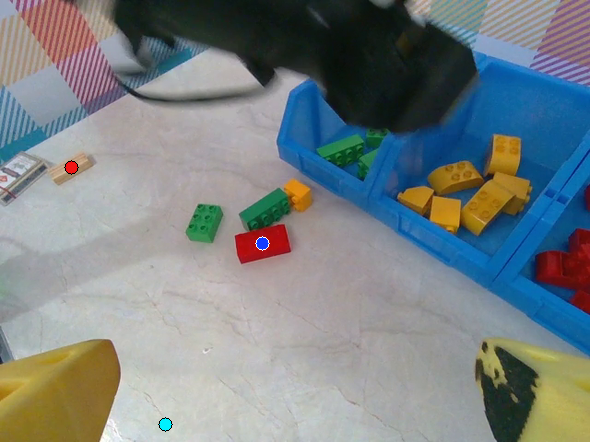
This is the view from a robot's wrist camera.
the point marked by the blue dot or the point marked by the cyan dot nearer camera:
the point marked by the cyan dot
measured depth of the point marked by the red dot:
566 millimeters
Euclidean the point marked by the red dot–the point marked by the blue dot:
356 millimeters
